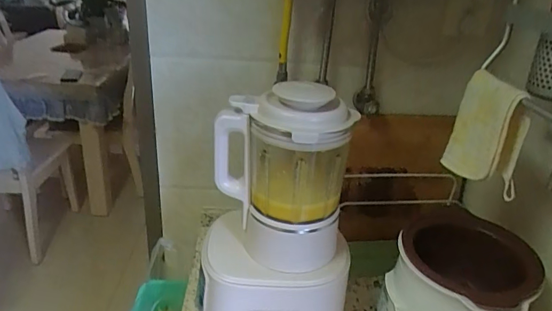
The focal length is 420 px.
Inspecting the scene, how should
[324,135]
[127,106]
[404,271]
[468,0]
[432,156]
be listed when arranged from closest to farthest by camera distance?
[324,135]
[404,271]
[468,0]
[432,156]
[127,106]

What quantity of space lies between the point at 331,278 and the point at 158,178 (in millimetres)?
482

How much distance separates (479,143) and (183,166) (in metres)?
0.60

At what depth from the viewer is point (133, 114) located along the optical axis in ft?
7.04

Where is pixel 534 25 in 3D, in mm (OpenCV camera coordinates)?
(399, -200, 650)

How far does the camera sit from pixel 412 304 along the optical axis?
620mm

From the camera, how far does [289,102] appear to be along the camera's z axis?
56.0cm

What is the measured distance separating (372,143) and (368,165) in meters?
0.06

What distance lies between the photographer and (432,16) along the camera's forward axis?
81.2 cm

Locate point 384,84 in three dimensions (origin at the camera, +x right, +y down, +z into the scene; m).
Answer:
(0.220, -0.144, 0.852)

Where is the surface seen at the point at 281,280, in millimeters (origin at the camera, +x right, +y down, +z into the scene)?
(7, 179, 604)

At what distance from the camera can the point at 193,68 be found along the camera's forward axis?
84.2 cm

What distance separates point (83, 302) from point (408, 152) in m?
1.95

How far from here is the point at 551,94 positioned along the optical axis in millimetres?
549

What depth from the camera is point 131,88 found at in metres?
2.00

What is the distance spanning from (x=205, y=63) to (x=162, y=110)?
14.7 centimetres

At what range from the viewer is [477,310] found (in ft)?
1.80

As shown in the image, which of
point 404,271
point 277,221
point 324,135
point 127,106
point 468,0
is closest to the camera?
point 324,135

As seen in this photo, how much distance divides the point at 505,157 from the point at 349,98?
0.39 meters

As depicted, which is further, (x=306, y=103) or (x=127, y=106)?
(x=127, y=106)

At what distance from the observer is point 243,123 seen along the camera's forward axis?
0.57 meters

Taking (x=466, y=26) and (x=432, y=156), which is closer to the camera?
(x=466, y=26)
